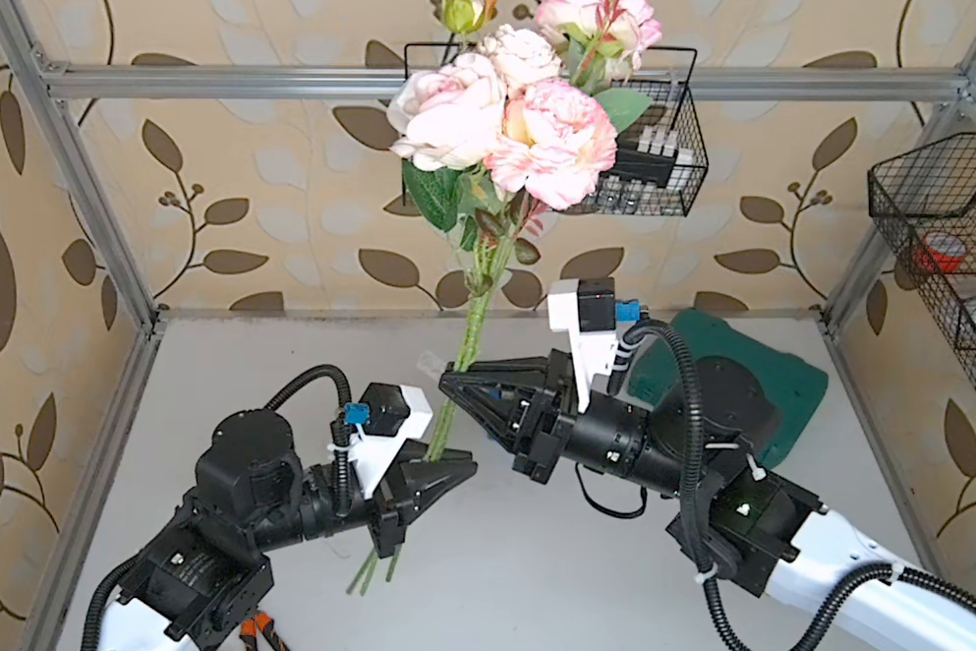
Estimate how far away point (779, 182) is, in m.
1.063
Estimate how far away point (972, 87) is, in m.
0.911
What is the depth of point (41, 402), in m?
0.982
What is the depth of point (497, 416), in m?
0.576
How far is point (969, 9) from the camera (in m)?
0.878
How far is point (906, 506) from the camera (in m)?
1.045
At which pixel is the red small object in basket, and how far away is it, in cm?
(925, 257), 83.5 cm
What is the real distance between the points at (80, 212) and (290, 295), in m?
0.336
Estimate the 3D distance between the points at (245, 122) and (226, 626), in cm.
73.1
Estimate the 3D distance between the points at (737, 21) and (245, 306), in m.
0.845
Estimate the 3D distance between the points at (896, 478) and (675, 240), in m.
0.485
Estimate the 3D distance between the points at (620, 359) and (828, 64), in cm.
66.5
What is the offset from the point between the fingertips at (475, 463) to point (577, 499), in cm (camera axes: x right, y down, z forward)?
8.3, 2.5, -3.4
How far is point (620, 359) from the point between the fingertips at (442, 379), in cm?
13.6
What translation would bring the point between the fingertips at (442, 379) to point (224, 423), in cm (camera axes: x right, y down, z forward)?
-15.5, 3.2, -4.8
